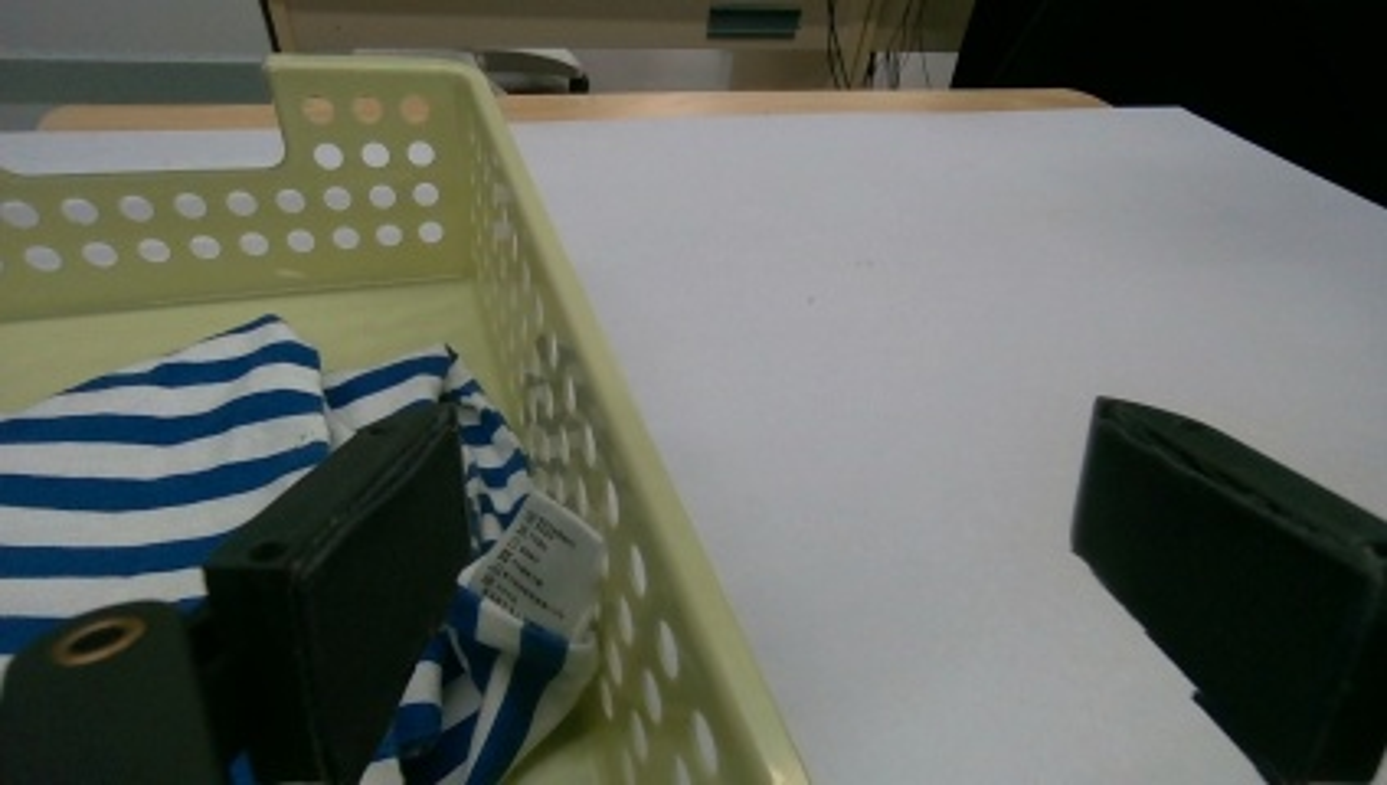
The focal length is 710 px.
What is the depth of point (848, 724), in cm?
17.6
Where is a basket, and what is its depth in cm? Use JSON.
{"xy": [384, 240], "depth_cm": 26.7}
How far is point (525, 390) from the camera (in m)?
0.203
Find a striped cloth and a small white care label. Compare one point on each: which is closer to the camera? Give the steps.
Striped cloth: pixel (152, 456), depth ≈ 17.6 cm
Small white care label: pixel (538, 577), depth ≈ 14.5 cm
Compare the depths: 14.5 < 17.6
Closer: small white care label
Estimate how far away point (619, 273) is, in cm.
31.0
